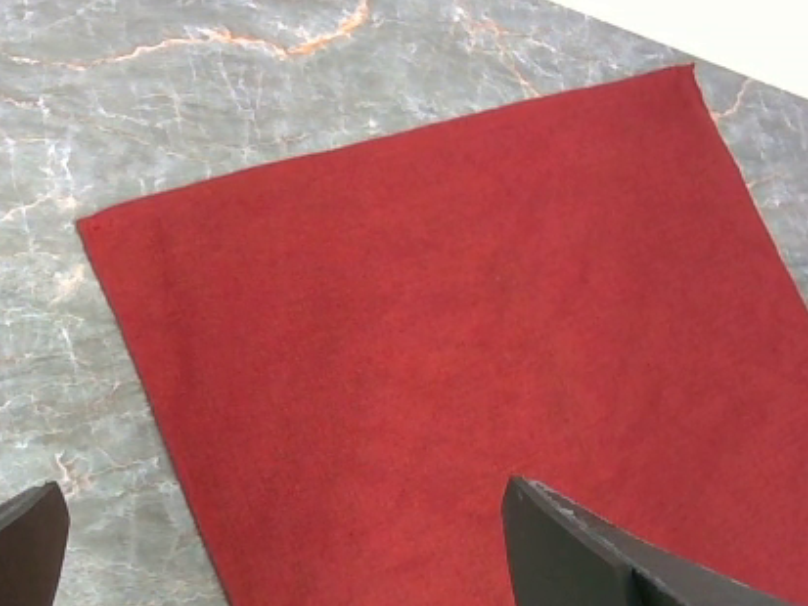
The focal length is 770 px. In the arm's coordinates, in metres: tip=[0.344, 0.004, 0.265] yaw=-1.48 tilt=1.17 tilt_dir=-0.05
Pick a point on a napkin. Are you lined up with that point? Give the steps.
Napkin: at (495, 423)
Where the gripper would land, going straight down: (131, 570)
Error right in the image ≈ 0.214 m
Error up in the image ≈ 0.090 m
Image right, in the arm's axes = (cos(yaw), sin(yaw)) = (cos(-1.48), sin(-1.48)) = (0.091, -0.996)
Image up, in the arm's axes = (-sin(yaw), cos(yaw)) = (0.996, 0.091)
Move = error right × image right + error up × image up = 0.214 × (0.091, -0.996) + 0.090 × (0.996, 0.091) = (0.109, -0.205) m
New position = tip + move = (0.344, 0.004) + (0.109, -0.205) = (0.453, -0.201) m
Length of the move = √(0.109² + (-0.205)²) = 0.232 m
Lined up (within 0.02 m)? 0.232 ≥ 0.02, so no
